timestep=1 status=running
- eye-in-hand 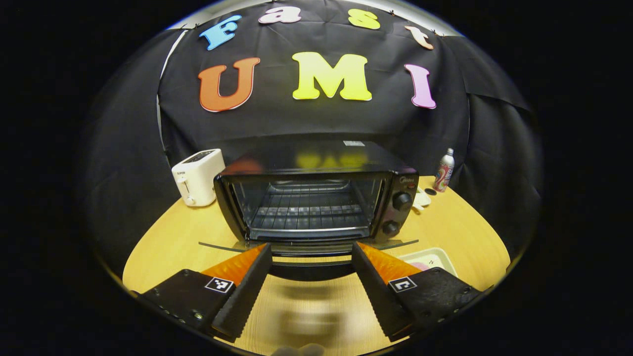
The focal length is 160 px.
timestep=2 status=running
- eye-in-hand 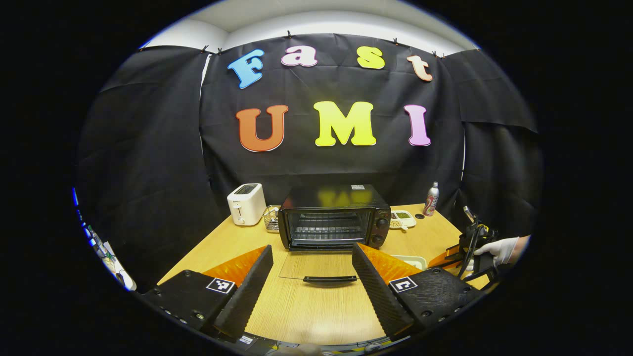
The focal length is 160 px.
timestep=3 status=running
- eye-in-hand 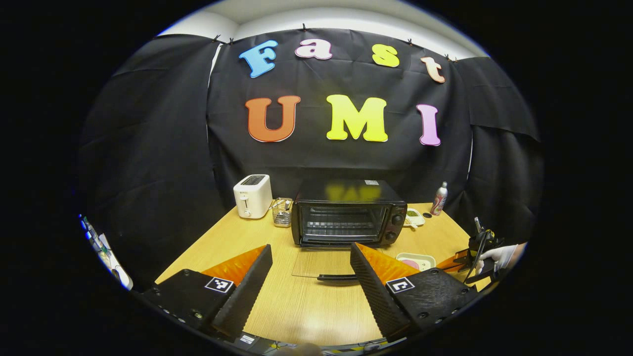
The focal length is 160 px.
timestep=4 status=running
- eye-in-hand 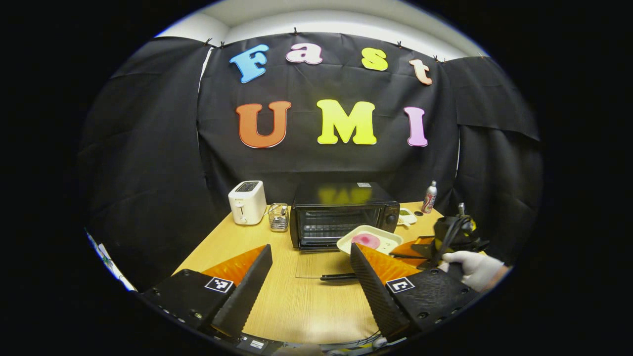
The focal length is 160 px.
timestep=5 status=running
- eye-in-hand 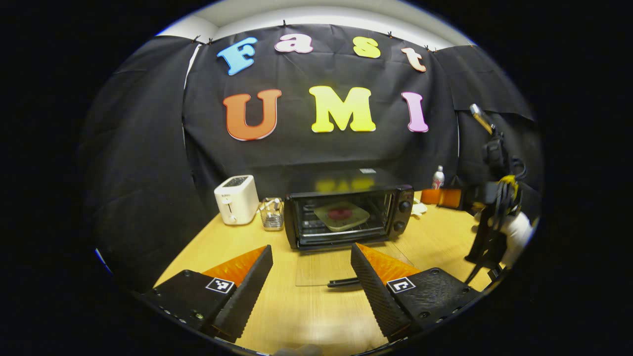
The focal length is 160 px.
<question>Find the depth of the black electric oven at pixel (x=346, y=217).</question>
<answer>Its depth is about 17.6 inches.</answer>
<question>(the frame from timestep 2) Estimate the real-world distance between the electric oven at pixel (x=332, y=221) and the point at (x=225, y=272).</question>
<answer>About 20.5 inches.</answer>
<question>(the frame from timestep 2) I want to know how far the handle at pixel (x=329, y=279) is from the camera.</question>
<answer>That's 12.8 inches.</answer>
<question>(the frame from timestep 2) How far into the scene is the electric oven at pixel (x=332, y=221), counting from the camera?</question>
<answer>It's roughly 22.7 inches from the lens.</answer>
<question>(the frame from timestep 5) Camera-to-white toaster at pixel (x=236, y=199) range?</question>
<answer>Approximately 18.6 inches.</answer>
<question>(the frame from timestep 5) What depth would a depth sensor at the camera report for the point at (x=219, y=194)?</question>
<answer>Roughly 18.0 inches.</answer>
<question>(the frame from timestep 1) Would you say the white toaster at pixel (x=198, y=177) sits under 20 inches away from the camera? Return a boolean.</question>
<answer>True</answer>
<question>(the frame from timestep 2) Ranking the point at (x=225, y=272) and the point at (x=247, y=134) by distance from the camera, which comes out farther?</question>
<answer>My answer is the point at (x=247, y=134).</answer>
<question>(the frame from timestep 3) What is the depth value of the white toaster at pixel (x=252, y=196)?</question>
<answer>Its depth is about 22.2 inches.</answer>
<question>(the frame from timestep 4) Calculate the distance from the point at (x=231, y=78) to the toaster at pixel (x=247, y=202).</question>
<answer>~31.9 inches</answer>
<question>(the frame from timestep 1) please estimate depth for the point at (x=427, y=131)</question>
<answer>I'd estimate 23.0 inches.</answer>
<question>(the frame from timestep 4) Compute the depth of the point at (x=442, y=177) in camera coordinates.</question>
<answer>Maybe 31.8 inches.</answer>
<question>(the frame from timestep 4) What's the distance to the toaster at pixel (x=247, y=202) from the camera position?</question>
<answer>That's 22.0 inches.</answer>
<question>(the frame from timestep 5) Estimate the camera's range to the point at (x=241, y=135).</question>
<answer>I'd estimate 26.5 inches.</answer>
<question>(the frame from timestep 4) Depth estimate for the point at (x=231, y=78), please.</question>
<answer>It's about 24.9 inches away.</answer>
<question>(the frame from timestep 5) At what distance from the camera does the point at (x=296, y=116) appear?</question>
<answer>About 26.6 inches.</answer>
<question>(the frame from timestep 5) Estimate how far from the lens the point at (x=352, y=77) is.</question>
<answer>It's about 25.3 inches away.</answer>
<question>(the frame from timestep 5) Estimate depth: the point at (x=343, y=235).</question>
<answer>Roughly 15.2 inches from the viewpoint.</answer>
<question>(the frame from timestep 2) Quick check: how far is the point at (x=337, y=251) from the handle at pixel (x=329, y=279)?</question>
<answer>5.4 inches or so.</answer>
